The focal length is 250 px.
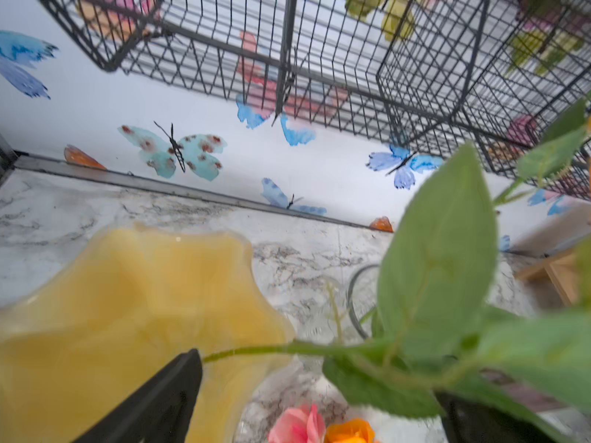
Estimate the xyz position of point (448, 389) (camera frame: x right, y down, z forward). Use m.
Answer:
(0.043, 0.044, 0.065)

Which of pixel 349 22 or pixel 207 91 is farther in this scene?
pixel 207 91

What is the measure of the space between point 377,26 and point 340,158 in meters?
0.17

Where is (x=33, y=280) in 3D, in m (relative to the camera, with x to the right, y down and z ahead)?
(-0.318, 0.068, 0.329)

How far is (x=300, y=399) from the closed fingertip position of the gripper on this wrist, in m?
0.28

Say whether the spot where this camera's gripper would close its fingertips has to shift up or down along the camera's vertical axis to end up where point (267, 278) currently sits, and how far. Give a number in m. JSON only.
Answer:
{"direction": "down", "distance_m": 0.034}

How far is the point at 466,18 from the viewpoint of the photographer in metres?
0.25

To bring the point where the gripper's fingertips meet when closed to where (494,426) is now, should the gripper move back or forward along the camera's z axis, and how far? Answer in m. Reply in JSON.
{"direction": "back", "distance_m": 0.036}

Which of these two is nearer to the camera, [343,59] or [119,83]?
[343,59]

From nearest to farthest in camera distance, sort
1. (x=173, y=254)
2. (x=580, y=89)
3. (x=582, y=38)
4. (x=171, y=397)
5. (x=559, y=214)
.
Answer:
(x=171, y=397), (x=173, y=254), (x=582, y=38), (x=580, y=89), (x=559, y=214)

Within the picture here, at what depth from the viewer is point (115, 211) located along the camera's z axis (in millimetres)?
396

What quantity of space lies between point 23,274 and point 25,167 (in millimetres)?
183

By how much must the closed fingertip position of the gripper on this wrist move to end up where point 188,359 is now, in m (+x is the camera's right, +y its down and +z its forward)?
(-0.048, -0.003, 0.003)

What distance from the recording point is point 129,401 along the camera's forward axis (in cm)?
7.3

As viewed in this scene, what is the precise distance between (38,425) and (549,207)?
2.314 ft

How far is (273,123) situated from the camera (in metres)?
0.36

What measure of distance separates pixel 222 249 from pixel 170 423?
96 millimetres

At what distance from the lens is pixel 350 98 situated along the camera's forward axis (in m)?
0.32

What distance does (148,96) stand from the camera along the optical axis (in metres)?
0.34

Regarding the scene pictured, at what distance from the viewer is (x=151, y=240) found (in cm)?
16.2

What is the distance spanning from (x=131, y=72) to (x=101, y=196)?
7.28 inches

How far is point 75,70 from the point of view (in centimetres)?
32.6

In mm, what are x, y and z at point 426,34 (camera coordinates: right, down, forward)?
(143, -190, 263)

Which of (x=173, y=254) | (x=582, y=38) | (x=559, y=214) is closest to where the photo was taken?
(x=173, y=254)

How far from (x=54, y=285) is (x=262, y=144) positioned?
0.29 metres

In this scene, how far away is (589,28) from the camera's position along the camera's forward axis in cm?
24.1

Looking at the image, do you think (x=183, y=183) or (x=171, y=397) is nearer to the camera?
(x=171, y=397)
